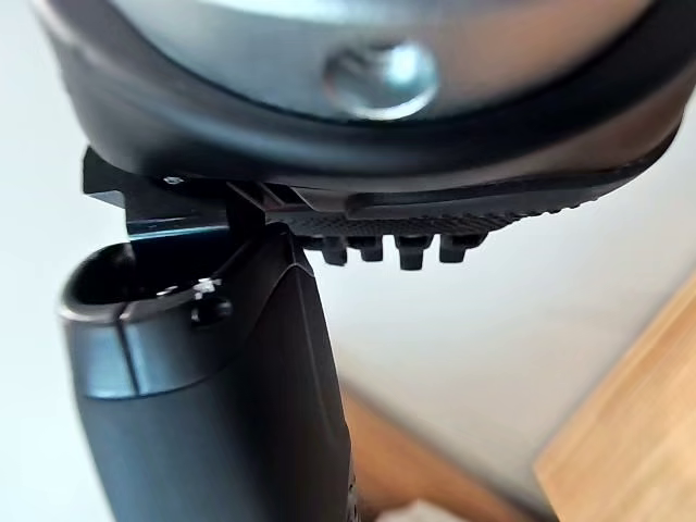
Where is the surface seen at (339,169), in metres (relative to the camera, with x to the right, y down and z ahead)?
(-0.002, -0.015, 0.052)

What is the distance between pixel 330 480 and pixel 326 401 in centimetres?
1.7

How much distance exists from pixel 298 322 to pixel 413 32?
53mm

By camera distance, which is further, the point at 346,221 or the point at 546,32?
the point at 346,221

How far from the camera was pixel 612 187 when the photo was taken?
65 mm

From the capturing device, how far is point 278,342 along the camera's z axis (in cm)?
6.1

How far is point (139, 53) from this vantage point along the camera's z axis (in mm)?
43

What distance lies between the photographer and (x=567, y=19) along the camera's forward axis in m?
0.041

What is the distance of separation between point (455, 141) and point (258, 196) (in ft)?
0.129

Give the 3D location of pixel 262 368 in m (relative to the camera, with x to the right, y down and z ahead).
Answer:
(-0.016, 0.018, 0.056)

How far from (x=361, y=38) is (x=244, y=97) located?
0.73 inches

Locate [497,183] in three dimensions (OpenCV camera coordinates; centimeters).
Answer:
(2.6, -1.5, 6.1)

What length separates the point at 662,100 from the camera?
0.157 feet

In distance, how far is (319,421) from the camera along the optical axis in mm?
72

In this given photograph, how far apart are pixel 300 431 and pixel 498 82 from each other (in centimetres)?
6.8

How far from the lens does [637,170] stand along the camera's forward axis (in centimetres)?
6.3

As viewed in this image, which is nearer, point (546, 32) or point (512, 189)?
point (546, 32)

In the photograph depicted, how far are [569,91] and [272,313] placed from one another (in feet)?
0.191

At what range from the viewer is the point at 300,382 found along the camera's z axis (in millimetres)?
67

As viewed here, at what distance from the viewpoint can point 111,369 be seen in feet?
0.149

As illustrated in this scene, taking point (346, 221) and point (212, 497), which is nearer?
point (212, 497)
